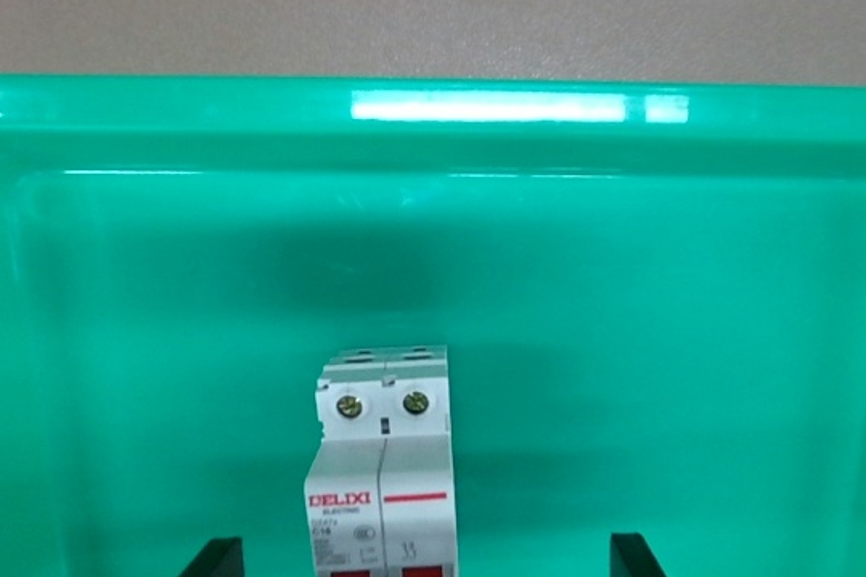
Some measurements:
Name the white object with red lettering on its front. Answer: A circuit breaker
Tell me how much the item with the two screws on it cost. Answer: Can't tell from the photo
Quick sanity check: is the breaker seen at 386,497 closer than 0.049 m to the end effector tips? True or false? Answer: True
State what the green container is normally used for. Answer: Holding or storing items
